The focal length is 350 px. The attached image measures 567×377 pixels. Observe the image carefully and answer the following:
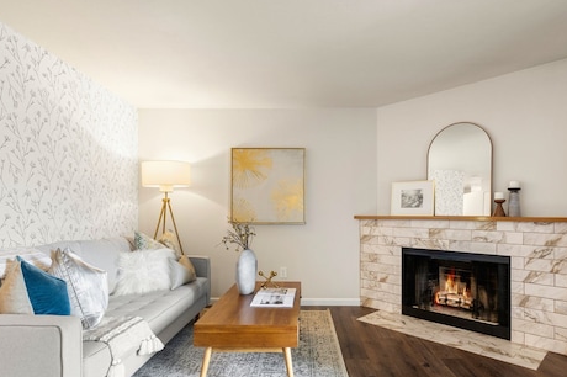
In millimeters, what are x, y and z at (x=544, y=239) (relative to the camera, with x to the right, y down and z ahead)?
(2118, 419, 2749)

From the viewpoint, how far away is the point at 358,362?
247 cm

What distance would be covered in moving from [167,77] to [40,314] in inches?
89.1

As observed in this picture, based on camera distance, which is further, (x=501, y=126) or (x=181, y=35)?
(x=501, y=126)

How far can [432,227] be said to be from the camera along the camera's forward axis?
3.48 meters

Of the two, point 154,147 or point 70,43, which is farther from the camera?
point 154,147

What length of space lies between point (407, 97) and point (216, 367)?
10.6 ft

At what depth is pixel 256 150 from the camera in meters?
4.16

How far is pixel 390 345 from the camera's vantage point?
2789mm

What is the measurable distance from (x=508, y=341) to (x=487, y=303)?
360mm

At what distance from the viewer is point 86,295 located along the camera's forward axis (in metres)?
2.10

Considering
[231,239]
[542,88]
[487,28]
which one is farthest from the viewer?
[231,239]

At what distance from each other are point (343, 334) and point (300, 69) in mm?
2358

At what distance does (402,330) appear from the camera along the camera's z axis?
3.13 metres

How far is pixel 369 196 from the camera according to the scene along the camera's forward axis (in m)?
4.10

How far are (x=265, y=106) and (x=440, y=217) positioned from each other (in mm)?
2263

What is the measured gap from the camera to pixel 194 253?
418cm

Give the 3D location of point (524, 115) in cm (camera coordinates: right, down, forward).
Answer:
(215, -64, 312)

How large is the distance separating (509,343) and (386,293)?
1230 mm

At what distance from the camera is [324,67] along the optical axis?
3.06 metres

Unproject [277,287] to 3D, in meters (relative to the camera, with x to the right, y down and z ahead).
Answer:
(-0.04, 0.84, 2.91)

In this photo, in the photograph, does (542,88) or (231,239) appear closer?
(542,88)

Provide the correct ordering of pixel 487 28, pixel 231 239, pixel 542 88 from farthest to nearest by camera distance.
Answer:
pixel 231 239 → pixel 542 88 → pixel 487 28
